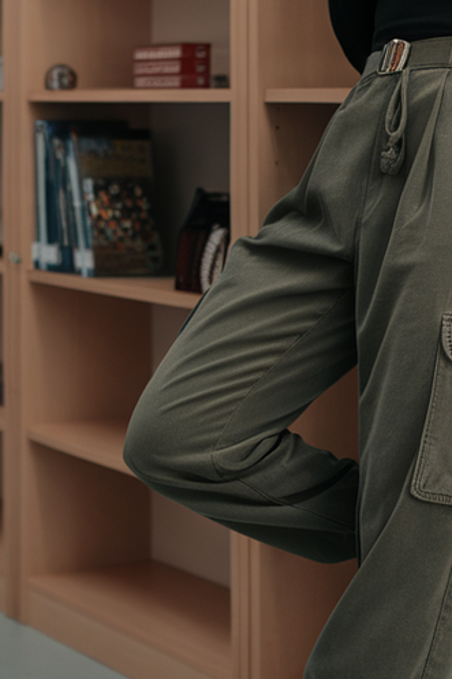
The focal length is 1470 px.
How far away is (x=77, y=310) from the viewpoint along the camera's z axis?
126 inches

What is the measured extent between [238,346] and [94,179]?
3.93 feet

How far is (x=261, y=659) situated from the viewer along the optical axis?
2.51 meters

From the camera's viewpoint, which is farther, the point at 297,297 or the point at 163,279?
the point at 163,279

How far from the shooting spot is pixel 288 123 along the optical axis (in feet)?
8.11

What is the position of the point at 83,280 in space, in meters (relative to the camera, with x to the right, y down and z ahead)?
(-0.28, -0.12, 2.95)

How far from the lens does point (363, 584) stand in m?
1.78

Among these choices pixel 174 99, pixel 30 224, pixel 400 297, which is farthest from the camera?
pixel 30 224

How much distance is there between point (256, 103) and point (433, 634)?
1.03 meters

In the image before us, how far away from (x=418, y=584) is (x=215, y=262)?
1046mm

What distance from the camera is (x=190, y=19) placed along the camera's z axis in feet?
10.2

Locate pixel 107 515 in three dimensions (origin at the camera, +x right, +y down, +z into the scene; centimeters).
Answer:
(-26, 38, 329)

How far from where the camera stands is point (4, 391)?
129 inches

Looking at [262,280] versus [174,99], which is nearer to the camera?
[262,280]

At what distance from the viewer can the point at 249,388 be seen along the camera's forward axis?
6.20ft

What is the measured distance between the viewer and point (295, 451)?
6.45ft

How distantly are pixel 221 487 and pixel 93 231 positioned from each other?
1.15 metres

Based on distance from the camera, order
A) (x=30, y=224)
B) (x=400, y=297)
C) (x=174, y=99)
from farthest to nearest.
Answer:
(x=30, y=224)
(x=174, y=99)
(x=400, y=297)

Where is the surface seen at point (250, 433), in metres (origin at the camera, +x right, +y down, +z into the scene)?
(0.03, 0.12, 1.91)

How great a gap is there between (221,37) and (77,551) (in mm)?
1149

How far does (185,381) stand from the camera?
1.88 meters

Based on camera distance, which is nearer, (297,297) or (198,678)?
(297,297)

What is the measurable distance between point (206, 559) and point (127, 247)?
2.29 ft
